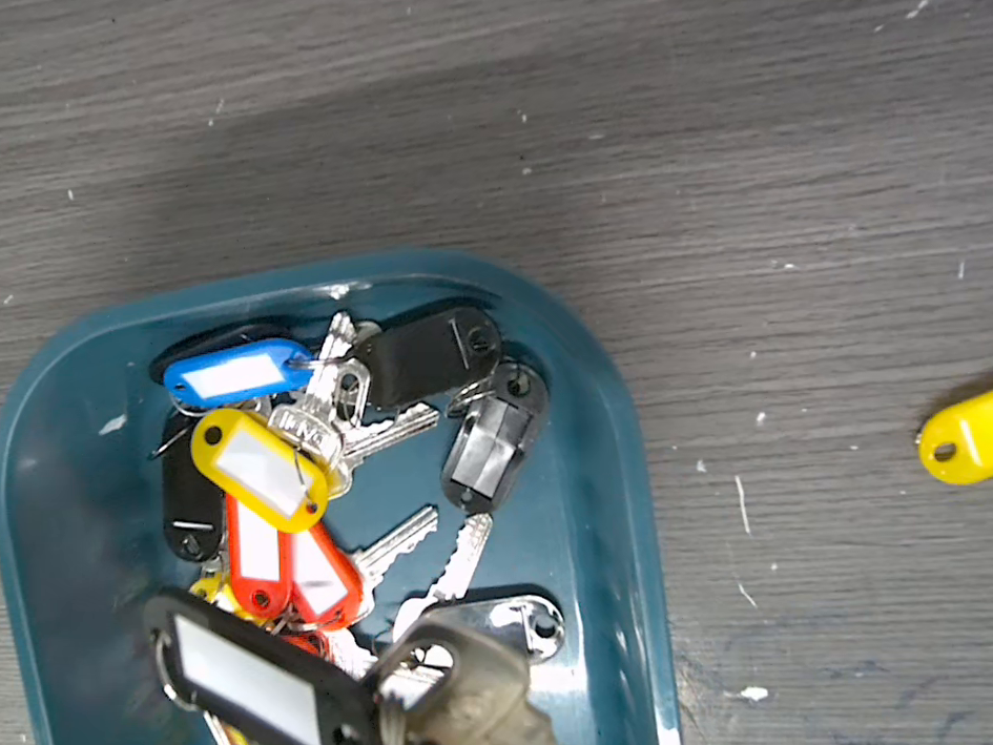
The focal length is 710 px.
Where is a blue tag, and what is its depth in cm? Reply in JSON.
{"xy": [256, 370], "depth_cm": 20.7}
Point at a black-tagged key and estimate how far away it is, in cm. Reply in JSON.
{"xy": [425, 356], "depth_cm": 19.9}
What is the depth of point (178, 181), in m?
0.237
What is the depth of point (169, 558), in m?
0.225
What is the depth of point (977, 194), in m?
0.188
